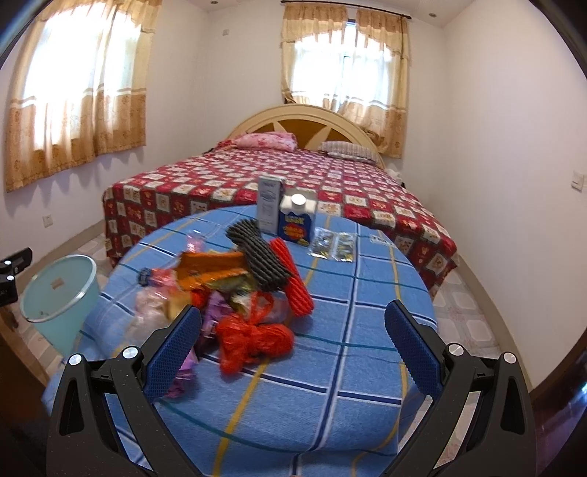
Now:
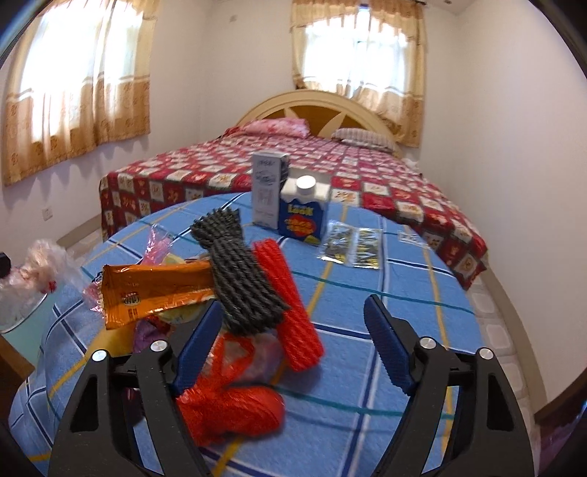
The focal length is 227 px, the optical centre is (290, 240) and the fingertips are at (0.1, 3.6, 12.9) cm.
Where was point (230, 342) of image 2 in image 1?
[260, 296]
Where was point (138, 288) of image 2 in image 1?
[198, 267]
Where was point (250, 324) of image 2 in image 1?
[272, 282]
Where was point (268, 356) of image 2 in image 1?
[281, 307]
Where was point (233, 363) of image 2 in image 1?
[262, 308]
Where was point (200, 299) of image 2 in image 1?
[239, 272]
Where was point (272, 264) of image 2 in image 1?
[281, 252]
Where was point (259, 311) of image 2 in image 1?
[278, 274]
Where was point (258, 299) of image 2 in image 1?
[276, 269]
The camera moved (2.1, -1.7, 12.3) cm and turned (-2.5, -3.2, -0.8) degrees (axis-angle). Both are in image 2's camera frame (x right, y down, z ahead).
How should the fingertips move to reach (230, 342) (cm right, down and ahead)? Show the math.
In image 1: (260, 296)
Lens distortion: too large to triangulate
Estimated depth ~ 14.5 cm
Right of the camera ~ -4.2 cm
Down from the camera ~ 7.1 cm
From the fingertips = (right, down, depth) - fingertips = (-4.2, 7.1, 14.5) - (0.1, 3.6, 12.9) = (-4.3, 3.5, 1.6) cm
Between the fingers? no
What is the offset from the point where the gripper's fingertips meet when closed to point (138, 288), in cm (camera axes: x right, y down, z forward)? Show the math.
In image 1: (198, 267)
Lens distortion: too large to triangulate
Estimated depth ~ 14.1 cm
Right of the camera ~ -11.5 cm
Down from the camera ~ 3.6 cm
From the fingertips = (right, down, depth) - fingertips = (-11.5, 3.6, 14.1) - (0.1, 3.6, 12.9) = (-11.6, 0.0, 1.2) cm
Between the fingers? no
